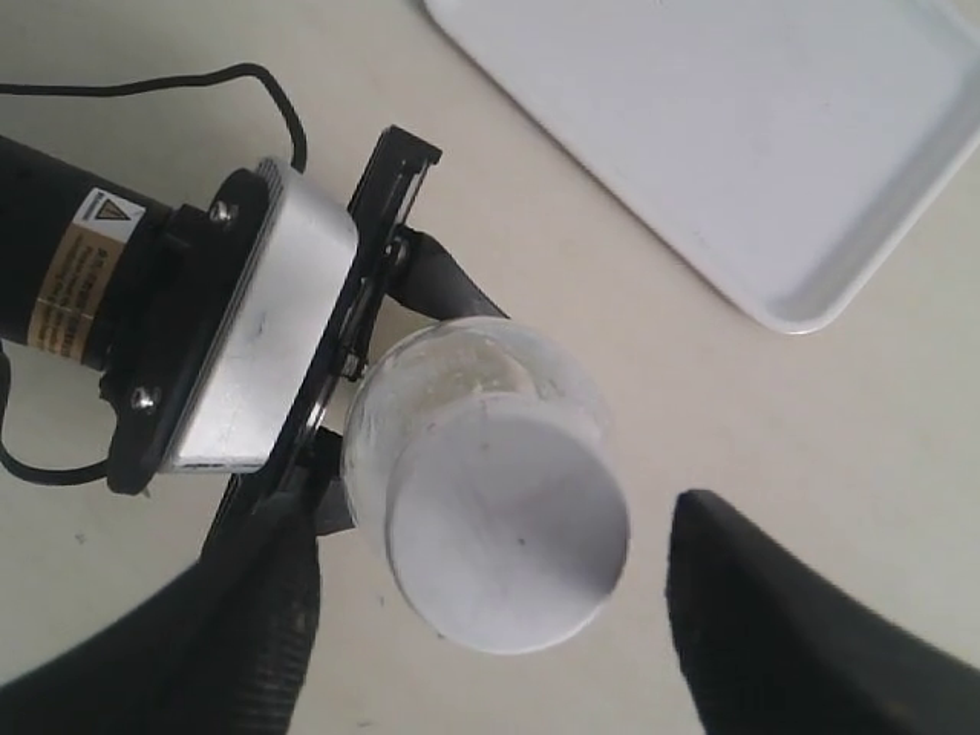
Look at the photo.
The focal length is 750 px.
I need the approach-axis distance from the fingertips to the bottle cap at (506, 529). Around 0.6 centimeters
